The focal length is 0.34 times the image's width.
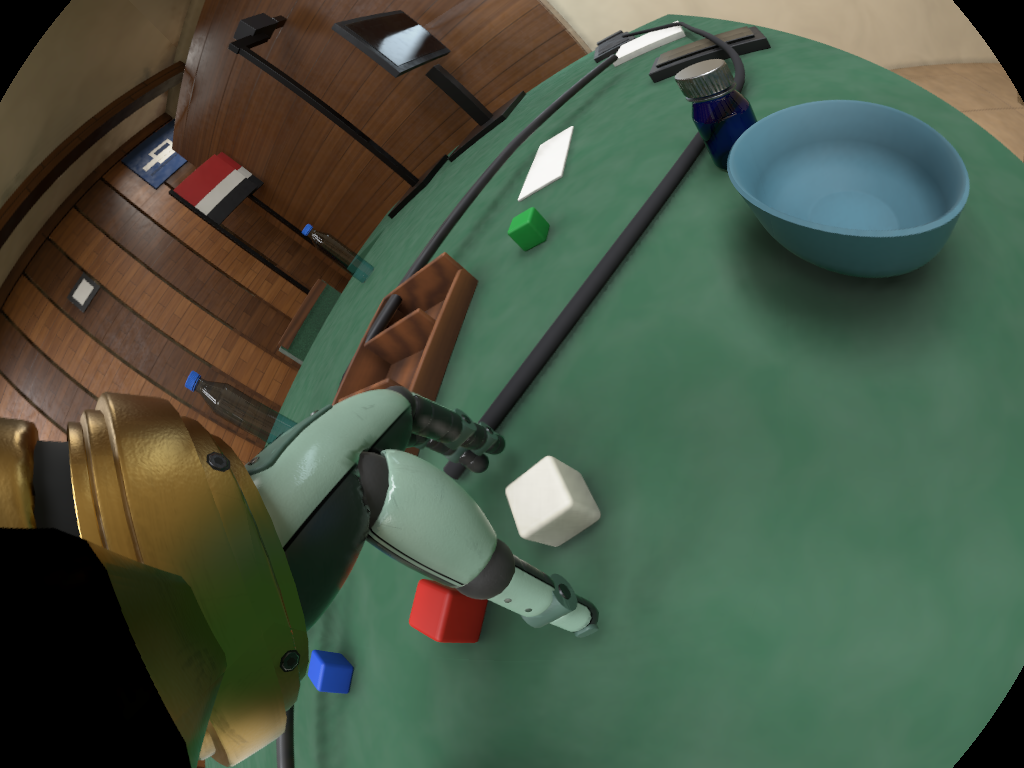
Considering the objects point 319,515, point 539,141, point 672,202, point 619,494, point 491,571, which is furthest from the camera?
point 539,141

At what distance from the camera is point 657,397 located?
0.508ft

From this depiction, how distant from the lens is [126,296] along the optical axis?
58.76 inches

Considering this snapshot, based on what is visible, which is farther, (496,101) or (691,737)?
(496,101)

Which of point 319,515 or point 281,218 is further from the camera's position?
point 281,218

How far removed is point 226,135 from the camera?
157.0 cm

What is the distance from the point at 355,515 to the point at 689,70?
0.29m

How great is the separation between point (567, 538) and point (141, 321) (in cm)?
329.0

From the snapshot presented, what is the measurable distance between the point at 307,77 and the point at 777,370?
8.344 ft

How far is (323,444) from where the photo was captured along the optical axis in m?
0.07

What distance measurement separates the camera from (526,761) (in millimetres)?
91

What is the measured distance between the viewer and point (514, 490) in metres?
0.15

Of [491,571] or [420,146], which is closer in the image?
[491,571]

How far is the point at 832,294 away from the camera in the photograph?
0.11 metres

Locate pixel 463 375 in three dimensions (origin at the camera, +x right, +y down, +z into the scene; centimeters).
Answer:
(-3.9, -0.7, 28.2)

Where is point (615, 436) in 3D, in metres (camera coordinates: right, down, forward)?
(0.049, 0.025, 0.160)

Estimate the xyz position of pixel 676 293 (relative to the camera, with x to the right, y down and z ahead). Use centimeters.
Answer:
(9.1, -5.0, 17.5)

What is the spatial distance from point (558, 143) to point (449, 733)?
646 millimetres

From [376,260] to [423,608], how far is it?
3.621 feet

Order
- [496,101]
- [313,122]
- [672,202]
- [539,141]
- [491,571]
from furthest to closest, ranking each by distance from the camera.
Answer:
1. [313,122]
2. [496,101]
3. [539,141]
4. [672,202]
5. [491,571]

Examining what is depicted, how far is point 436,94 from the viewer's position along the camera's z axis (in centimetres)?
142.0

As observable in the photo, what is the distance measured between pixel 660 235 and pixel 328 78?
7.632ft

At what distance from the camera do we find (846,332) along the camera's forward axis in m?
0.10
